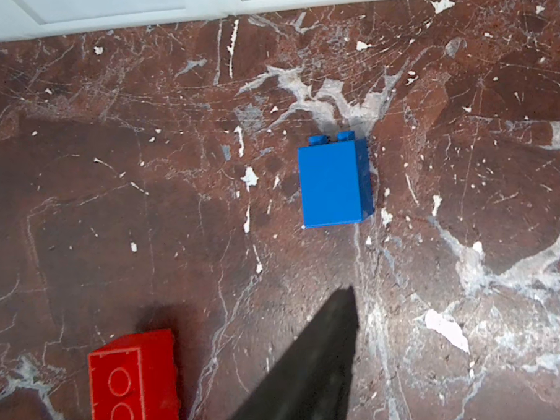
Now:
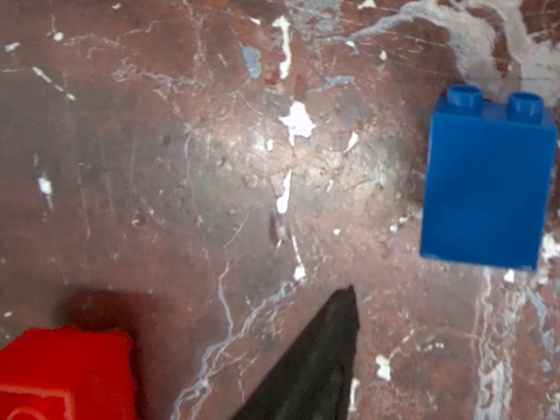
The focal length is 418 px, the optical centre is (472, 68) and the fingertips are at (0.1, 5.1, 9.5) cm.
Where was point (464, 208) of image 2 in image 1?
[320, 193]
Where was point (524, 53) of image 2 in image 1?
[348, 113]
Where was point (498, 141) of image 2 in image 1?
[329, 154]
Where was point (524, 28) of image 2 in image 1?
[345, 101]
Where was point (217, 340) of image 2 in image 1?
[220, 326]
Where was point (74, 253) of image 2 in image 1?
[146, 286]
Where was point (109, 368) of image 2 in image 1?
[161, 347]
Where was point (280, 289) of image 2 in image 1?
[250, 281]
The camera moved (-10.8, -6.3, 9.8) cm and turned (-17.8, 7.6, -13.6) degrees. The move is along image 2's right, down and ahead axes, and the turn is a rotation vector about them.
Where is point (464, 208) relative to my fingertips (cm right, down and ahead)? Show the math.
Same point in image 1: (320, 193)
Lens distortion: small
With the camera's turn undone = (320, 193) rotated by (17.8, -7.6, 13.6) degrees = (249, 17)
Shift in x = 249 - 464 = -215 px
Pixels from centre = 249 - 472 = -223 px
Depth = (focal length * move right - pixels from centre * move ahead) / shift = (418 * (-10.8) - (-223) * 9.8) / (-215) = (-4514.4 - (-2185.4)) / (-215) = -2329 / (-215) = 10.8 cm
Right of the camera ~ -0.2 cm
Down from the camera ~ 3.4 cm
From the fingertips = (right, down, depth) - fingertips = (-0.2, 3.4, 10.8) - (0.1, 5.1, 9.5) = (-0.3, -1.7, 1.3) cm
Is that point where the fingertips would close? no
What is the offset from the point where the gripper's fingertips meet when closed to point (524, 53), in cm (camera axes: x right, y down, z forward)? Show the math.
Same point in image 1: (348, 113)
Lens distortion: small
With the camera's turn undone = (348, 113) rotated by (17.8, -7.6, 13.6) degrees = (289, -59)
Shift in x = 289 - 524 = -235 px
Pixels from centre = 289 - 472 = -183 px
Depth = (focal length * move right - pixels from centre * move ahead) / shift = (418 * (-10.8) - (-183) * 9.8) / (-235) = (-4514.4 - (-1793.4)) / (-235) = -2721 / (-235) = 11.6 cm
Right of the camera = (x - centre x) * depth / focal length = (524 - 472) * 11.6 / 418 = 1.4 cm
Down from the camera = (y - centre y) * depth / focal length = (53 - 68) * 11.6 / 418 = -0.4 cm
From the fingertips = (right, down, depth) - fingertips = (1.4, -0.4, 11.6) - (0.1, 5.1, 9.5) = (1.3, -5.5, 2.1) cm
Is that point where the fingertips would close? no
